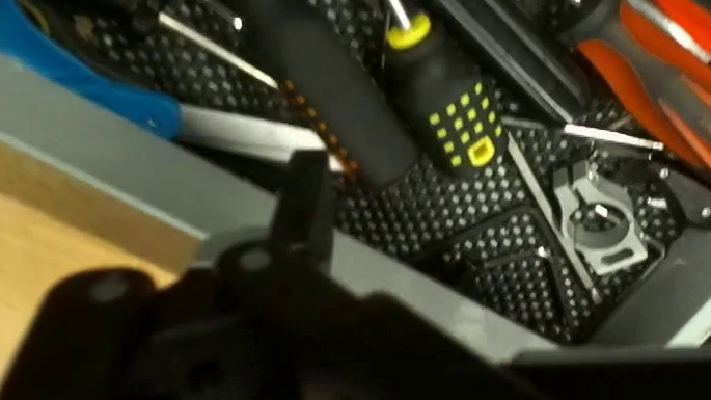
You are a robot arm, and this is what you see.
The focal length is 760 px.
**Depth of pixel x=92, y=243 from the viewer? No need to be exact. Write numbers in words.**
Nineteen centimetres

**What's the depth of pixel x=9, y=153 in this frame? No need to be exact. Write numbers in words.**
Twenty centimetres

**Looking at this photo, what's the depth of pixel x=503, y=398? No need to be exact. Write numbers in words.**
Eight centimetres

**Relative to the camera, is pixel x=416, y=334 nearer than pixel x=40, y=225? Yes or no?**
Yes

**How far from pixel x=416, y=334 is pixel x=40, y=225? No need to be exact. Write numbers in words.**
Thirteen centimetres

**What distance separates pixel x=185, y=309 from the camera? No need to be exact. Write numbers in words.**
Ten centimetres

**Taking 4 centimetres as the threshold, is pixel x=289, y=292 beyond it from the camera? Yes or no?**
Yes

